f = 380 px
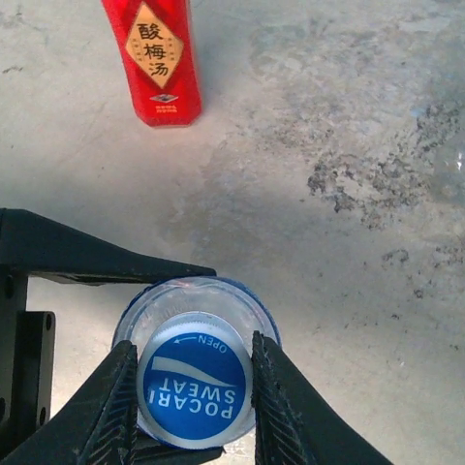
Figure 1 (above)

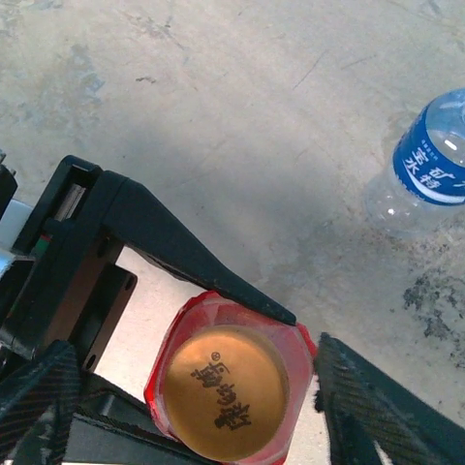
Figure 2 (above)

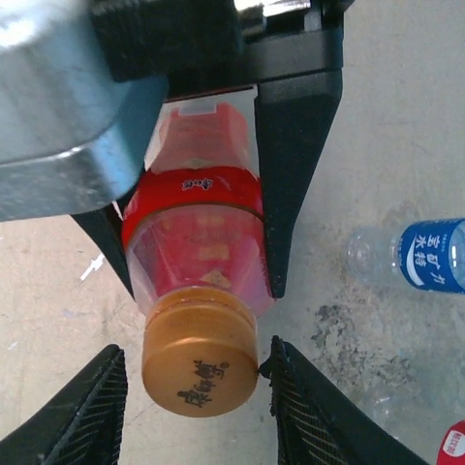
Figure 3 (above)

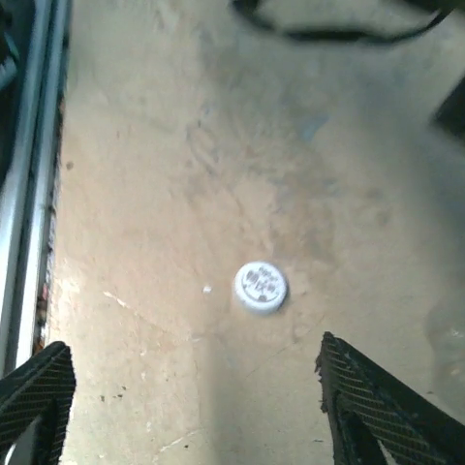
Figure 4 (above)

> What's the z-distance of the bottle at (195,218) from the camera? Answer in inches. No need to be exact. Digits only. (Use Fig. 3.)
5
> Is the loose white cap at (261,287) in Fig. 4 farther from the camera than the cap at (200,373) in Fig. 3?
yes
